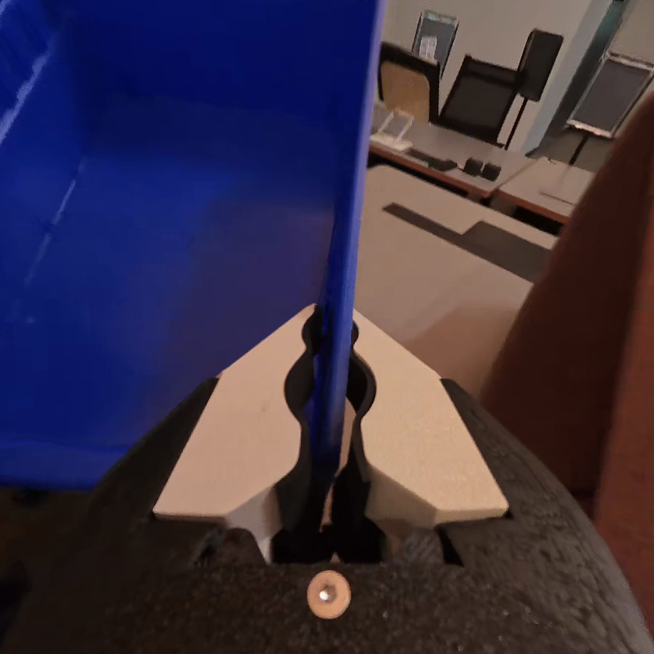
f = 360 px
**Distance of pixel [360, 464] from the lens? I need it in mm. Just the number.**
71

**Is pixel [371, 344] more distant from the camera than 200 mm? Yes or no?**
No.

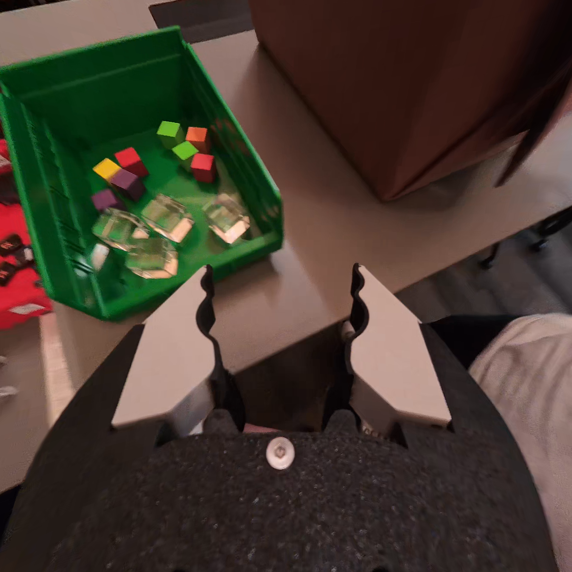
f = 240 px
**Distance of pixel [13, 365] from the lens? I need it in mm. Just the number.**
517

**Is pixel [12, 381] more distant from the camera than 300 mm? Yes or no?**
Yes.

